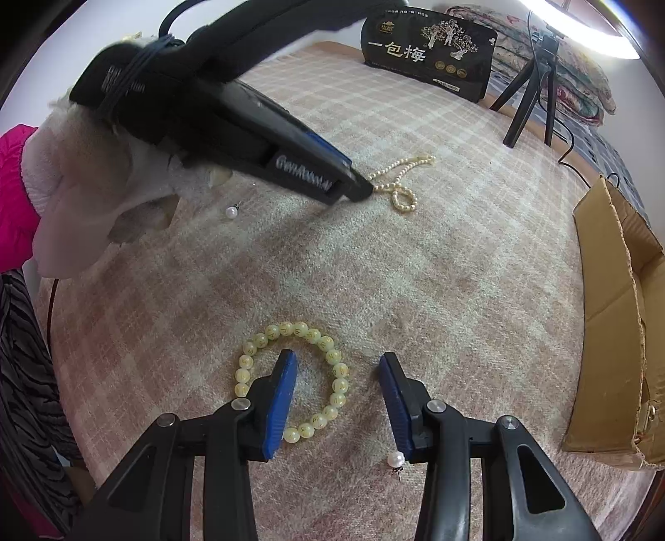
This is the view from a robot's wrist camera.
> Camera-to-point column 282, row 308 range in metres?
Around 0.139 metres.
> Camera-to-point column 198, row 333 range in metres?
Around 0.133 metres.
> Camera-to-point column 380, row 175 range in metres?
Around 0.185 metres.
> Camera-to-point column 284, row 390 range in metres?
Around 0.094 metres.
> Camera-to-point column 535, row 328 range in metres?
Around 0.130 metres.
